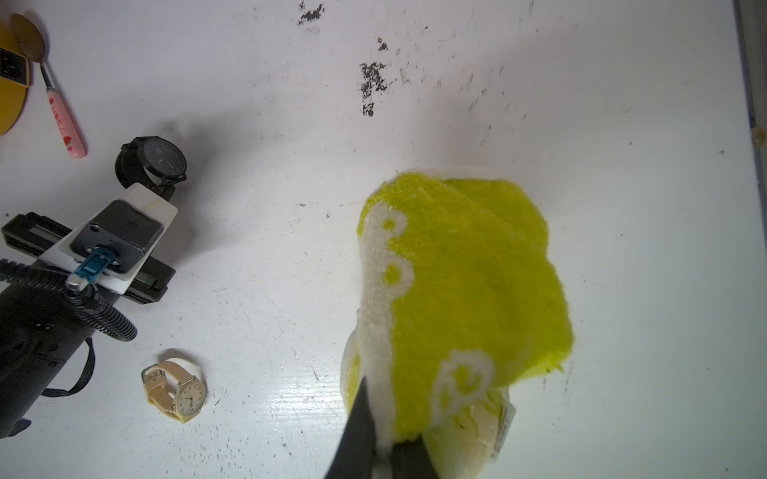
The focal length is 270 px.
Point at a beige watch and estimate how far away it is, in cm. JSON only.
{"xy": [178, 391], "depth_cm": 27.4}
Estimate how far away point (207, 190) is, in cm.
29.2
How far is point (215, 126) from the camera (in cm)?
28.9
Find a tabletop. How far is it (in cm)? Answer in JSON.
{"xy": [622, 249], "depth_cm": 22.1}
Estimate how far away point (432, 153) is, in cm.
24.7
